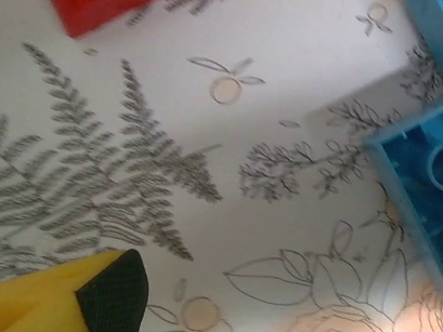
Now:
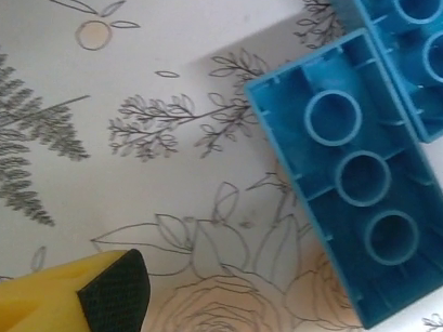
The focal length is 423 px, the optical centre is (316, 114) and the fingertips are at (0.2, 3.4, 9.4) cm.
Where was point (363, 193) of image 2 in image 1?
out of view
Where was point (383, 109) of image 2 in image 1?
out of view
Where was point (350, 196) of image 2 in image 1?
out of view
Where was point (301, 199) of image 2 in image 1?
[418, 237]
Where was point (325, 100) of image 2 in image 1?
out of view
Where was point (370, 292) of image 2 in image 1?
out of view
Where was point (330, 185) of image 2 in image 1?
out of view
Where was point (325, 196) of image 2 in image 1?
[439, 235]
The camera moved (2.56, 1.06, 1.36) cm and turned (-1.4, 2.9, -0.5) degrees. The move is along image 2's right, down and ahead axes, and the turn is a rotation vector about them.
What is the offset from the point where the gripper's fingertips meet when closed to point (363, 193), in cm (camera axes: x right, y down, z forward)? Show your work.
Same point in image 1: out of view, so can't triangulate
Depth ~ 10.1 cm
Right of the camera = (x - centre x) * depth / focal length = (363 - 316) * 10.1 / 423 = 1.1 cm
Down from the camera = (y - centre y) * depth / focal length = (193 - 114) * 10.1 / 423 = 1.9 cm
Offset = (right, down, depth) - fingertips = (1.1, 1.9, 10.1) - (0.2, 3.4, 9.4) = (0.9, -1.5, 0.7) cm
Would the fingertips close on that exact spot? maybe
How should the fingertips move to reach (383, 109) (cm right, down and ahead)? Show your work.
Same point in image 1: out of view, so can't triangulate
Depth ~ 10.3 cm
Right of the camera = (x - centre x) * depth / focal length = (383 - 316) * 10.3 / 423 = 1.6 cm
Down from the camera = (y - centre y) * depth / focal length = (109 - 114) * 10.3 / 423 = -0.1 cm
Offset = (right, down, depth) - fingertips = (1.6, -0.1, 10.3) - (0.2, 3.4, 9.4) = (1.4, -3.5, 0.9) cm
Would the fingertips close on that exact spot? no
